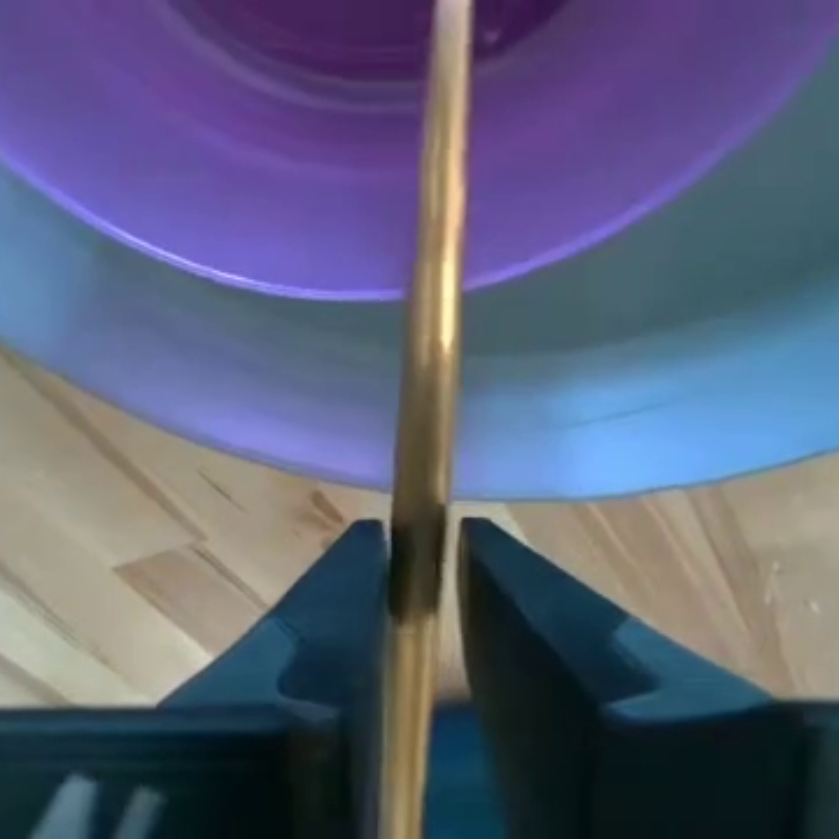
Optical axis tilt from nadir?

43°

